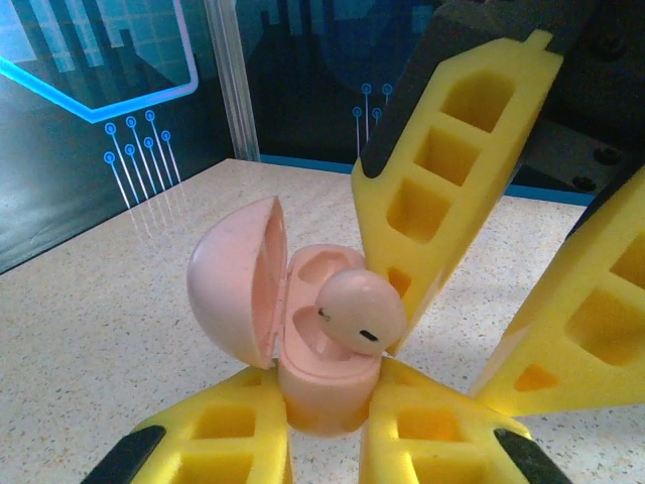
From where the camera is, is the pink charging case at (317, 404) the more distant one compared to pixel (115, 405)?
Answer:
no
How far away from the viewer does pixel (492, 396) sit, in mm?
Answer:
69
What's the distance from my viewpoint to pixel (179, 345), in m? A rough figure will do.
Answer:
0.36
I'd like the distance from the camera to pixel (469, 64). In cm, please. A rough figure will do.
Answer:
7
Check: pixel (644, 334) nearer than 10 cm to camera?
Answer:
yes
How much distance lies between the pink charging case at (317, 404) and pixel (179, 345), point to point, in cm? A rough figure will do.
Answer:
33
